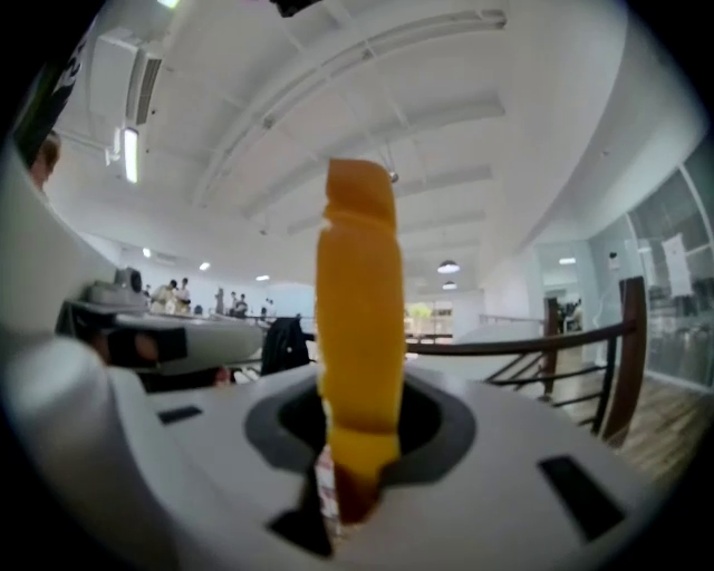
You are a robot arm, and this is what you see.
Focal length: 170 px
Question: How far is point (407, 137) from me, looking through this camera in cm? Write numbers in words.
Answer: One hundred eighty-two centimetres

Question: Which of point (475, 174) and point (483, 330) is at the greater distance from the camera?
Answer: Point (475, 174)

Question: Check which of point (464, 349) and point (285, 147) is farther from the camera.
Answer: Point (285, 147)

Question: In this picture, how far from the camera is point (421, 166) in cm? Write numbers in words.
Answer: Two hundred fifty-six centimetres

